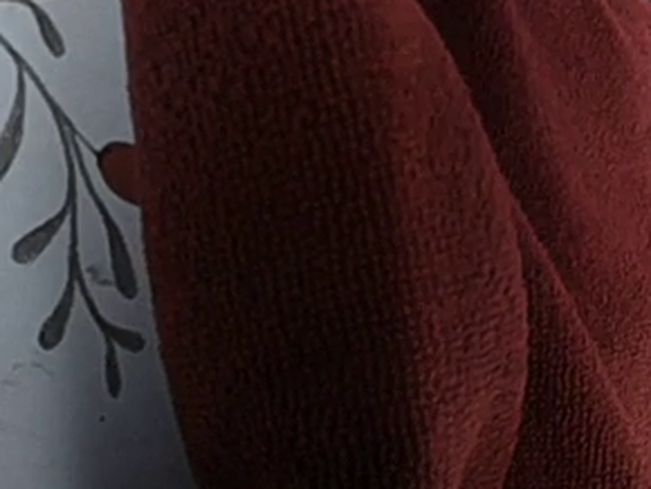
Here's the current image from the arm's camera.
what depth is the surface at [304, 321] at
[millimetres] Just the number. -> 77
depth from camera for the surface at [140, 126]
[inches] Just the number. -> 3.4
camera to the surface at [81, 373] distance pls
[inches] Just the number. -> 3.7
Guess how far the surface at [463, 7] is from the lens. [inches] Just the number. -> 5.0
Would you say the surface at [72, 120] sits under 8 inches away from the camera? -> yes
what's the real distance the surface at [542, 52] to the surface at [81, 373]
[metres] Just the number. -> 0.101
